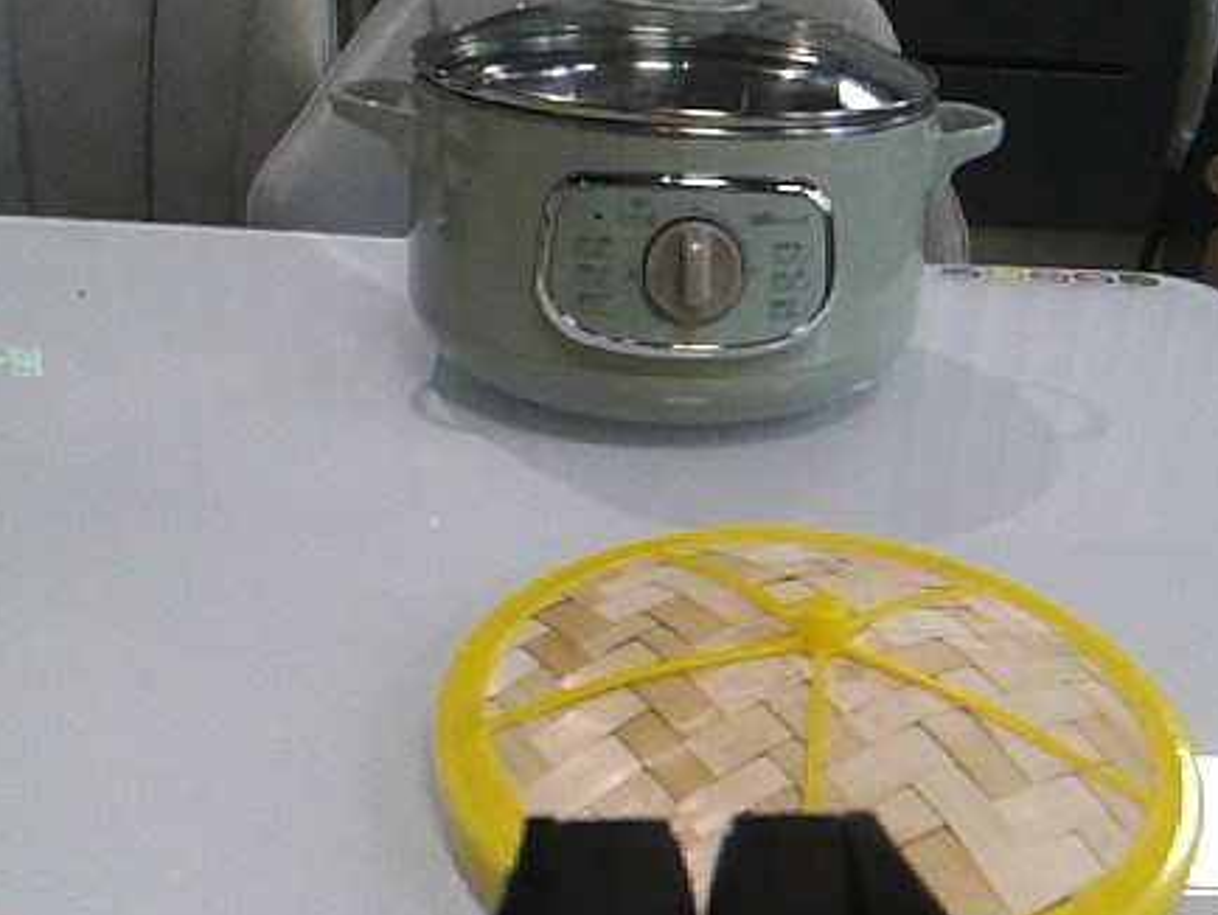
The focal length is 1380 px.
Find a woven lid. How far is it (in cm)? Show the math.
Pixel: (705, 677)
Edges: (453, 672), (1196, 823)
Size in pixels = sqrt((1196 - 453)^2 + (823 - 672)^2) = 758 px
Real size ≈ 21.0 cm
Depth = focal length * real size / size in pixels = 1380 * 21.0 / 758 = 38.2 cm
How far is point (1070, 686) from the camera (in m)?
0.409
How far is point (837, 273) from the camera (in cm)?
57.6
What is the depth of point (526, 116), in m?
0.540
